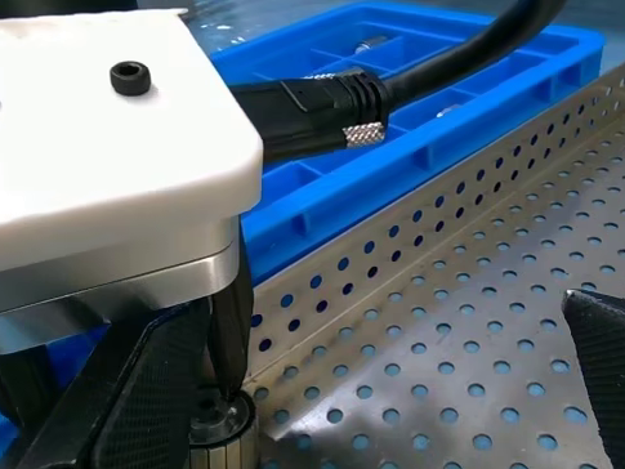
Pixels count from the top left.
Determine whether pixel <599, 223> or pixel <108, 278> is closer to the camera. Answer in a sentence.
I'd say pixel <108, 278>.
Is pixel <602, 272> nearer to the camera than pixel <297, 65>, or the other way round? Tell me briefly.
Pixel <602, 272>.
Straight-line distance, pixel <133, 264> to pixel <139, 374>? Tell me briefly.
15mm or so.
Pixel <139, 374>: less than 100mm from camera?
yep
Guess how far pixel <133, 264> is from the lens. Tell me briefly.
70mm.
